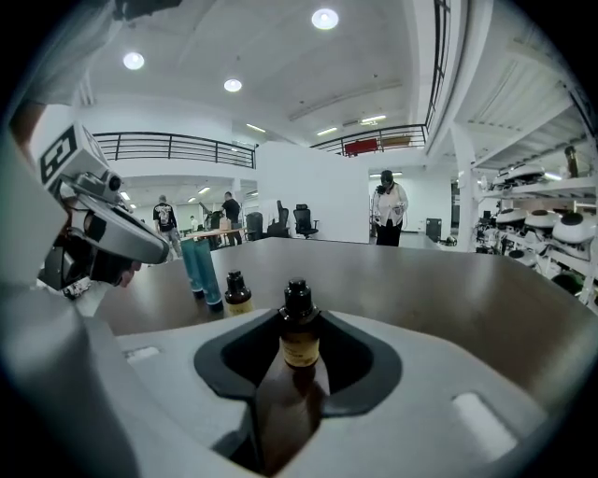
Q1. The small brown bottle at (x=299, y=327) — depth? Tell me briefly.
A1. The small brown bottle at (x=299, y=327) lies at roughly 0.09m from the camera.

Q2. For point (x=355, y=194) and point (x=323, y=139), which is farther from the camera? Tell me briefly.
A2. When point (x=355, y=194) and point (x=323, y=139) are compared by camera distance, the farther is point (x=323, y=139).

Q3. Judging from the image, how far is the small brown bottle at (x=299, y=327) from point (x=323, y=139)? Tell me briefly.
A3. The vector from the small brown bottle at (x=299, y=327) to point (x=323, y=139) has a length of 9.08m.

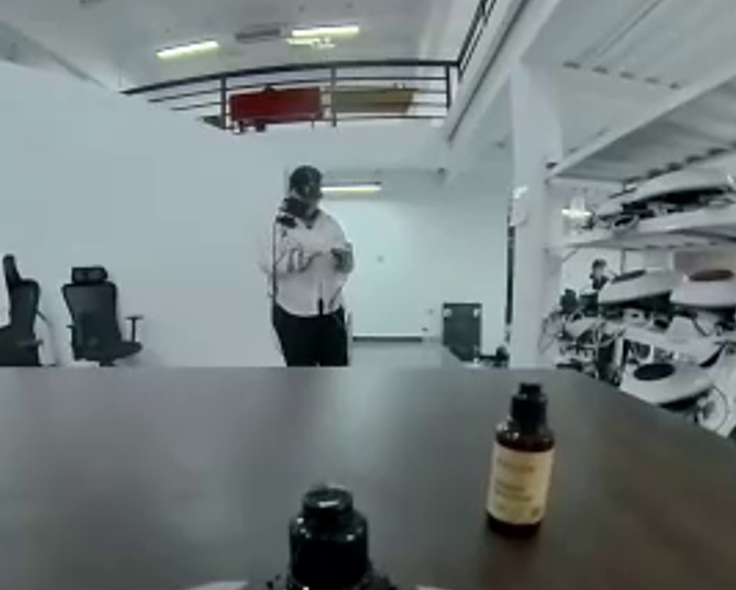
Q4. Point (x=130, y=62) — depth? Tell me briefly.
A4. Point (x=130, y=62) lies at roughly 7.07m from the camera.

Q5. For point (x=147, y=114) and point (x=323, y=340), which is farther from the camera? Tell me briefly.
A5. When point (x=147, y=114) and point (x=323, y=340) are compared by camera distance, the farther is point (x=147, y=114).

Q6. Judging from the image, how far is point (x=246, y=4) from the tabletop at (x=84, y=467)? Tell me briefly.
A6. The vector from point (x=246, y=4) to the tabletop at (x=84, y=467) has a length of 8.20m.

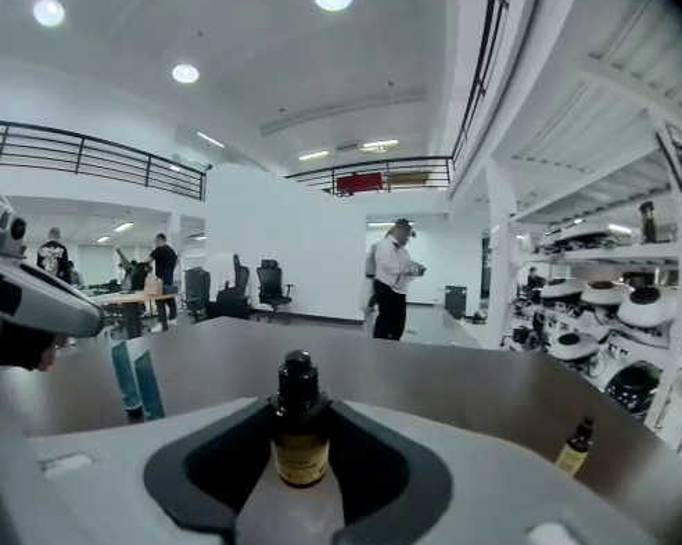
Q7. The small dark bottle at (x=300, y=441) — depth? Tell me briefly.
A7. The small dark bottle at (x=300, y=441) lies at roughly 0.08m from the camera.

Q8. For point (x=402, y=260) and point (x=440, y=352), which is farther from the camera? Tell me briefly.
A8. When point (x=402, y=260) and point (x=440, y=352) are compared by camera distance, the farther is point (x=402, y=260).

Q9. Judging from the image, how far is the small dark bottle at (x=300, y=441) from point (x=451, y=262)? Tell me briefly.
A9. The vector from the small dark bottle at (x=300, y=441) to point (x=451, y=262) has a length of 6.06m.

